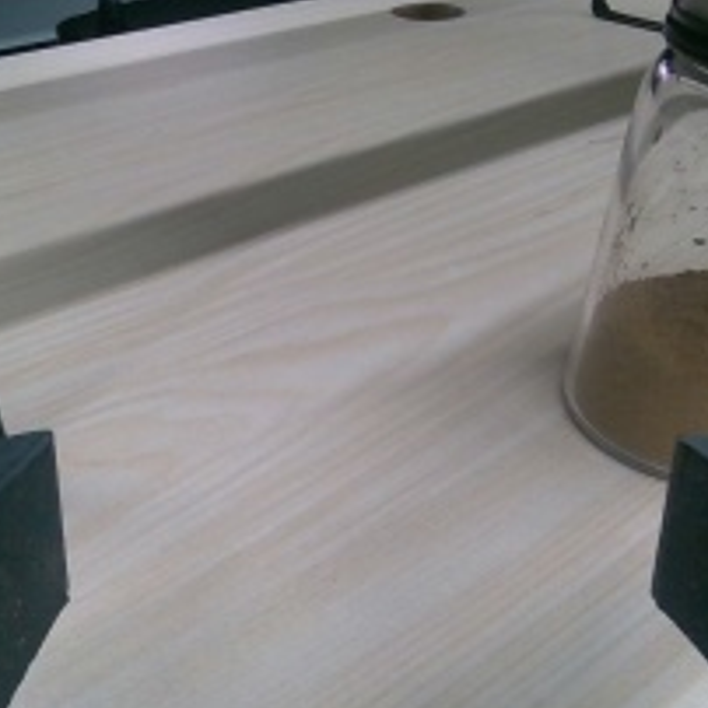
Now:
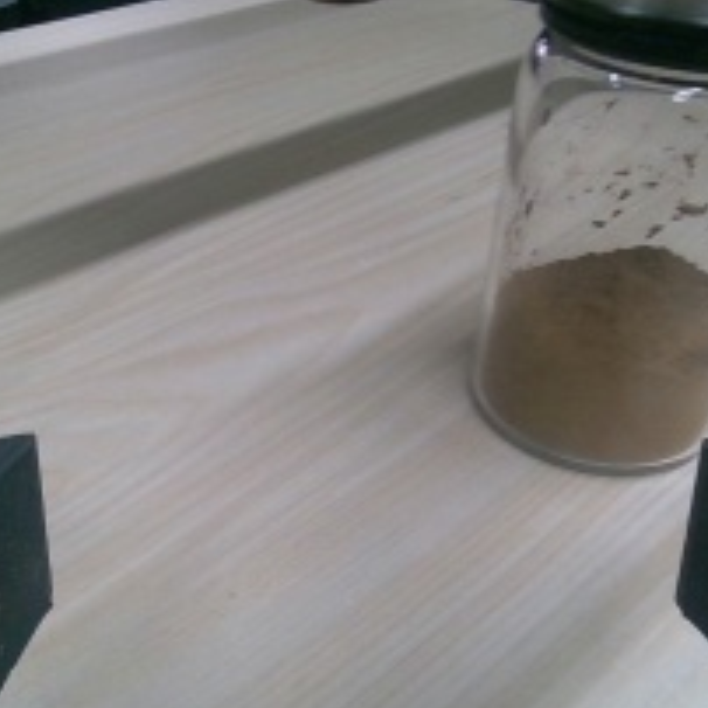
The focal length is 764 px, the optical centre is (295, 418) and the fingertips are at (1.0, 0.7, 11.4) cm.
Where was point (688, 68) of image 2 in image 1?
out of view
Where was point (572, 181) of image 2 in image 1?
[677, 198]
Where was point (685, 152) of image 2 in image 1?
out of view
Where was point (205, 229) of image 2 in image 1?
[298, 233]
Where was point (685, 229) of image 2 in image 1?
out of view
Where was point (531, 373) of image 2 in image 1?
[628, 383]
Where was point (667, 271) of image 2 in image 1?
out of view
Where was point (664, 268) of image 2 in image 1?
out of view
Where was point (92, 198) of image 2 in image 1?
[189, 199]
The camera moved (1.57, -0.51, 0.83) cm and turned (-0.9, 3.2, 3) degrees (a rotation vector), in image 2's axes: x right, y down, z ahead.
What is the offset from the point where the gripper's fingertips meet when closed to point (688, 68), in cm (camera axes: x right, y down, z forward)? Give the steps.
Same point in image 1: out of view, so can't triangulate
Depth ≈ 13.6 cm
Right of the camera = (x - centre x) · depth / focal length = (688 - 295) · 13.6 / 764 = 7.0 cm
Down from the camera = (y - centre y) · depth / focal length = (68 - 418) · 13.6 / 764 = -6.2 cm
From the fingertips = (right, down, depth) - fingertips = (7.0, -6.2, 13.6) - (1.0, 0.7, 11.4) = (6.0, -6.9, 2.2) cm
Between the fingers? no
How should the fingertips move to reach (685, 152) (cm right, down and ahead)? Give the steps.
Same point in image 1: out of view, so can't triangulate
Depth ≈ 14.5 cm
Right of the camera = (x - centre x) · depth / focal length = (685 - 295) · 14.5 / 764 = 7.4 cm
Down from the camera = (y - centre y) · depth / focal length = (152 - 418) · 14.5 / 764 = -5.0 cm
From the fingertips = (right, down, depth) - fingertips = (7.4, -5.0, 14.5) - (1.0, 0.7, 11.4) = (6.4, -5.7, 3.1) cm
Between the fingers? no
